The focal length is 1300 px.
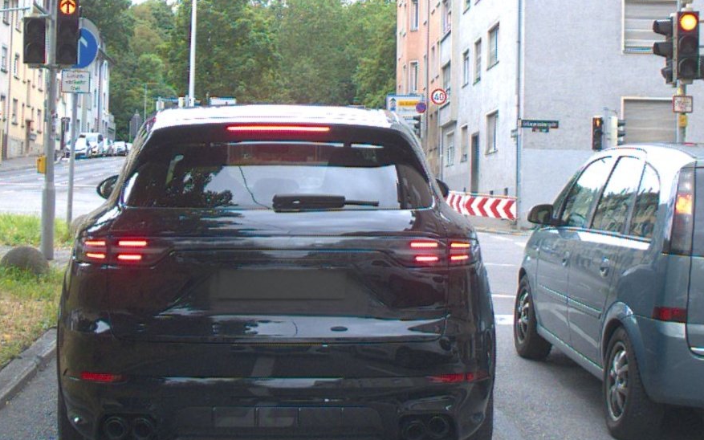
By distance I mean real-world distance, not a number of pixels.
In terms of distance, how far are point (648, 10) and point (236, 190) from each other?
33.5 metres

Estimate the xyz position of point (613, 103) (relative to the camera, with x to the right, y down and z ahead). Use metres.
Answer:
(7.37, -3.14, 36.81)

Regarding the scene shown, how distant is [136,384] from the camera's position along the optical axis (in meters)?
5.20

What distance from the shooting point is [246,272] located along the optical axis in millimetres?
5172

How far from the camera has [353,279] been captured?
519 cm

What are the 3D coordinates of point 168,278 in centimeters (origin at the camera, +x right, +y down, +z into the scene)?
(-73, 22, 519)

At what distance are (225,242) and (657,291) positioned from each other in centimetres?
263

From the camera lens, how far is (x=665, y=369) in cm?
686

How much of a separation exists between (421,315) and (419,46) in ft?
189

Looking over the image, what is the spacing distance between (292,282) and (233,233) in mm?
316

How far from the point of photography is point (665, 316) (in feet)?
22.4

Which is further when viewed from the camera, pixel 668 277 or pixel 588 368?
pixel 588 368

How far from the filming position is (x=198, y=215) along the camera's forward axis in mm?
5154

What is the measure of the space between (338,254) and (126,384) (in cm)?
98

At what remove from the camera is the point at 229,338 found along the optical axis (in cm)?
521

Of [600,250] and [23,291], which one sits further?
[23,291]

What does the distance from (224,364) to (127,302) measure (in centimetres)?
45

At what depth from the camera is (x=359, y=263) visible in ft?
17.0

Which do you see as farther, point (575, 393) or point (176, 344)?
point (575, 393)

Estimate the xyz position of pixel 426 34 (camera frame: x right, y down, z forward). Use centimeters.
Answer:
(341, -811, 5916)

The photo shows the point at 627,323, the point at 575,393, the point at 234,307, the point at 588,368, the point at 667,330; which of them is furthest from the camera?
the point at 588,368

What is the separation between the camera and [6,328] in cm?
906

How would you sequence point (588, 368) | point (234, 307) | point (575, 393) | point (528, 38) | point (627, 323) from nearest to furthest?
point (234, 307) < point (627, 323) < point (575, 393) < point (588, 368) < point (528, 38)
